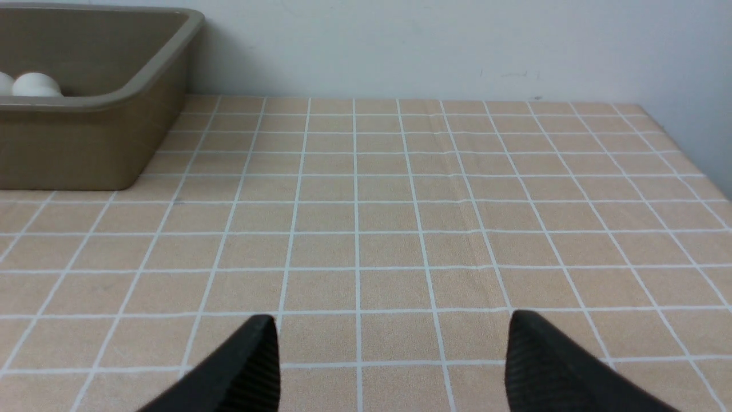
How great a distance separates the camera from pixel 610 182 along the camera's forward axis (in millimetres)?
459

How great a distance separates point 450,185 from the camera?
44.6 cm

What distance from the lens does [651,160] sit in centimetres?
49.3

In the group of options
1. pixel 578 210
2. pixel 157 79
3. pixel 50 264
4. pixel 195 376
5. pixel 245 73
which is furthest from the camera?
pixel 245 73

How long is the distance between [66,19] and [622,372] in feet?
1.873

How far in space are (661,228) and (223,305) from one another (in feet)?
1.091

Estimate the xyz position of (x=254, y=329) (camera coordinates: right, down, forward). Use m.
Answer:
(-0.024, 0.023, 0.104)

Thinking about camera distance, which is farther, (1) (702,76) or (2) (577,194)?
(1) (702,76)

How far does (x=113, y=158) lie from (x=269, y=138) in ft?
0.484

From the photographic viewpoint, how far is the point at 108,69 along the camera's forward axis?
0.537 meters

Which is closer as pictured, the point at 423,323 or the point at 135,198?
the point at 423,323

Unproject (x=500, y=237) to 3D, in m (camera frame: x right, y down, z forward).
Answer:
(0.093, 0.017, 0.391)

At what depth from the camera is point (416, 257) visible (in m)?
0.369

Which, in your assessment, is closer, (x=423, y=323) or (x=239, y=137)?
(x=423, y=323)

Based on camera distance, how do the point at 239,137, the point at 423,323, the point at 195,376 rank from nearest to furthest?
the point at 195,376 → the point at 423,323 → the point at 239,137

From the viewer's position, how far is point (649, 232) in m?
0.403

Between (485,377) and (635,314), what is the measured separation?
4.55 inches

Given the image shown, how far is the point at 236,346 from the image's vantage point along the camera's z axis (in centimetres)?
9.7

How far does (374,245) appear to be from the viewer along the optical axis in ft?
1.240

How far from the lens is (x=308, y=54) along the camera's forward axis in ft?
1.830

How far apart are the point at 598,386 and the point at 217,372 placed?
63 mm

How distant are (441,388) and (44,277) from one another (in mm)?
263

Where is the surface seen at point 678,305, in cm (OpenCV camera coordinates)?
(19.7, 5.9, 34.1)
